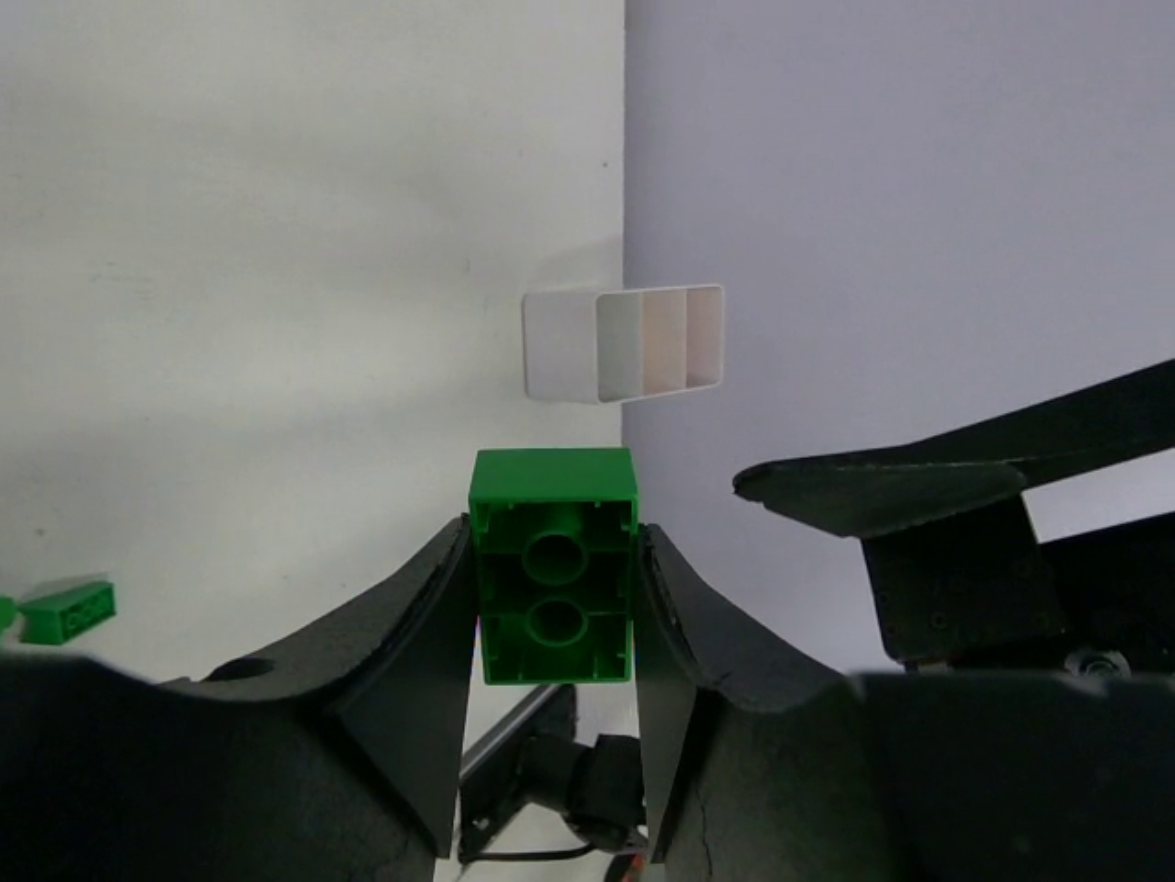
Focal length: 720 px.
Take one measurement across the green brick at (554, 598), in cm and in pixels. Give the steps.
Physical span: about 5.0 cm
Edges: (554, 449), (554, 682)
Span in pixels = 682 - 449 = 233 px
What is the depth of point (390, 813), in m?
0.081
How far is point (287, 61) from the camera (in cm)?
38.1
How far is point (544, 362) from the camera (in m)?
0.619
